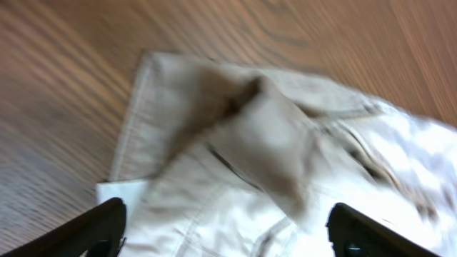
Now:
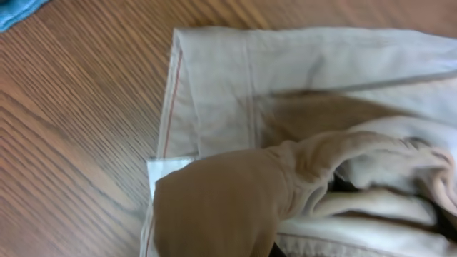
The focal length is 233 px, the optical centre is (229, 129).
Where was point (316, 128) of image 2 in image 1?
[172, 155]
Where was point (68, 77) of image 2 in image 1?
out of view
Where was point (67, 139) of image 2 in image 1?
out of view
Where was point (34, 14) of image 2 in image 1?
out of view
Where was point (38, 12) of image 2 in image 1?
out of view
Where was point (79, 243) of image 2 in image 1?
out of view
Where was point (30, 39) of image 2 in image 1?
out of view
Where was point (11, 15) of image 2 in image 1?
out of view
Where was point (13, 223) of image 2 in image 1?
out of view
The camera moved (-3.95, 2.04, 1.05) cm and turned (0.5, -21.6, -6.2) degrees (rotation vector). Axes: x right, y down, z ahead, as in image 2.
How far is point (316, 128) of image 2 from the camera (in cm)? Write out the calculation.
Match in image 1: (172, 155)
Lens distortion: small
Without the rotation = (172, 155) rotated by (-0.5, 21.6, 6.2) degrees = (258, 155)
Shift in x = 258 - 316 = -58 px
Pixels from centre = 258 - 229 = 29 px
Depth = (focal length * move right - pixels from centre * move ahead) / shift = (233 * (-3.95) - 29 * 1.05) / (-58) = (-920.35 - 30.45) / (-58) = -950.8 / (-58) = 16.4 cm
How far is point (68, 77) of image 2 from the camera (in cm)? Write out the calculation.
Match in image 1: out of view, so can't triangulate
Depth: about 16.4 cm
